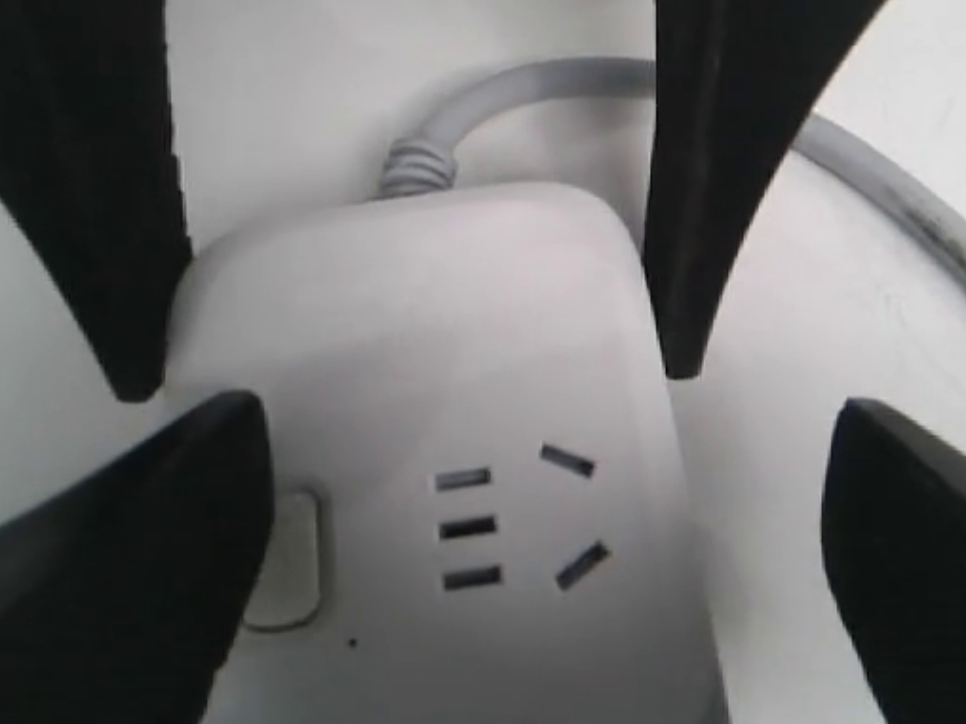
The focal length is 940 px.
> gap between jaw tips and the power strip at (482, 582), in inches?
0.5 in
